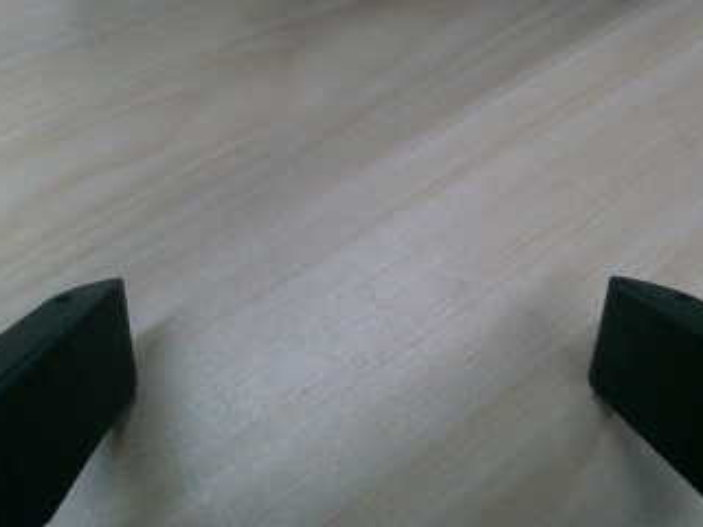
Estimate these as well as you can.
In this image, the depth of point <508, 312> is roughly 0.132 meters.
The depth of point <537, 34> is 0.177 meters.
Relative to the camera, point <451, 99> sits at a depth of 0.160 meters.
